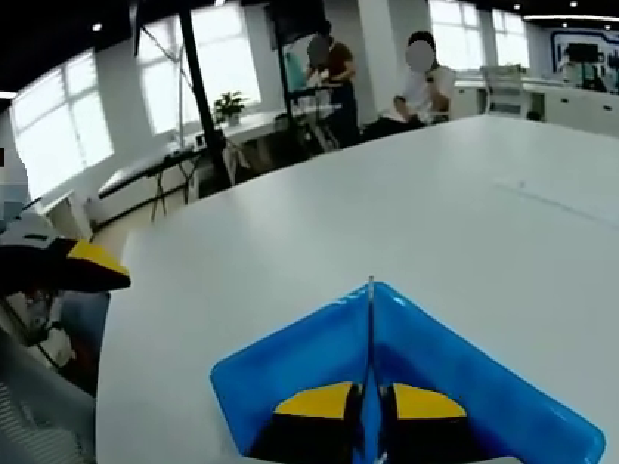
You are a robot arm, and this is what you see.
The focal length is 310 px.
<question>Point column 433, row 70 or the point @ column 370, row 325: which one is farther away from the camera?</question>
<answer>point column 433, row 70</answer>
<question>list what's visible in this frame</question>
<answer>A white table, a blue tray, black and yellow gripper fingers, two people, a potted plant, chairs, desks and windows.</answer>
<question>distance between point column 494, row 21 and the point @ column 370, row 325?</question>
<answer>6.529 m</answer>
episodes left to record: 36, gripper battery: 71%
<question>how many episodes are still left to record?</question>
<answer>36 episodes</answer>
<question>Give me the depth of the container @ column 498, row 411.</question>
<answer>0.115 m</answer>
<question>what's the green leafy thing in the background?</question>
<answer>It's a potted plant.</answer>
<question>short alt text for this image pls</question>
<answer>Gripper over a tray in an office</answer>
